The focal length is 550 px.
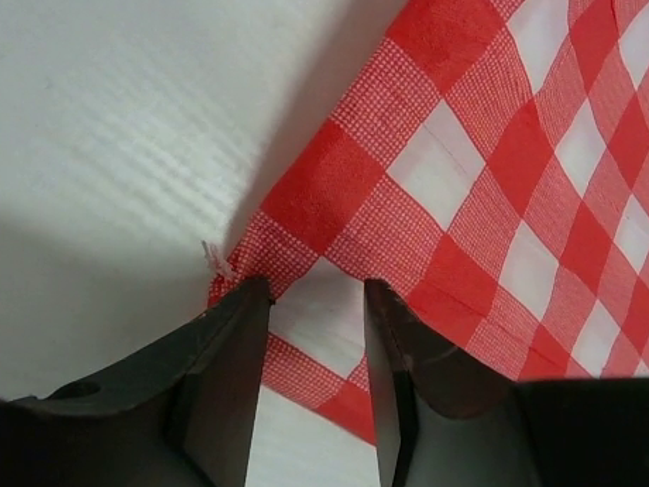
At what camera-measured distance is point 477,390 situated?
7.5 cm

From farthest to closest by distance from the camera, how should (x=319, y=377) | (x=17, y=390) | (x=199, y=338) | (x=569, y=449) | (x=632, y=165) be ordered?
(x=632, y=165), (x=319, y=377), (x=17, y=390), (x=199, y=338), (x=569, y=449)

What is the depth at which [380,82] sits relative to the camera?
155 mm

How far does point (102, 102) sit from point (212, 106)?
26 mm

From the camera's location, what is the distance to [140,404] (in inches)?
2.67

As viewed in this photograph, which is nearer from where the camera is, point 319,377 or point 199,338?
point 199,338

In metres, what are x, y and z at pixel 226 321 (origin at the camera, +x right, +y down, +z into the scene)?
(-0.019, 0.015, 0.111)

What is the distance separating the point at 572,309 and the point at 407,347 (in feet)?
0.521

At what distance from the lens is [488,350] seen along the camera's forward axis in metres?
0.196

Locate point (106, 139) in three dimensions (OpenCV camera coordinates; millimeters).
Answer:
(-50, -24, 128)

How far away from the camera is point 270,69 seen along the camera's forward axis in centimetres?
14.8

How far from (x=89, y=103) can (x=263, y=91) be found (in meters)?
0.044

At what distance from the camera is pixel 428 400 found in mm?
69

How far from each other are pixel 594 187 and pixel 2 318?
0.213 m

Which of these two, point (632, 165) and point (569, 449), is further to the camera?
point (632, 165)

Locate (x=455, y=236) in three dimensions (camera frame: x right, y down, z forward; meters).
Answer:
(0.043, -0.002, 0.181)

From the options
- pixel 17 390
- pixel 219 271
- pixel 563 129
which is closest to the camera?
pixel 17 390

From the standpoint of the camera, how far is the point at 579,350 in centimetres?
23.1

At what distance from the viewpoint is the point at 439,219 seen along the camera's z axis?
176mm

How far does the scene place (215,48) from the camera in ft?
0.456

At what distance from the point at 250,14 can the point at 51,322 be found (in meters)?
0.090

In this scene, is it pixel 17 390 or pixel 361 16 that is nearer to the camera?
pixel 17 390
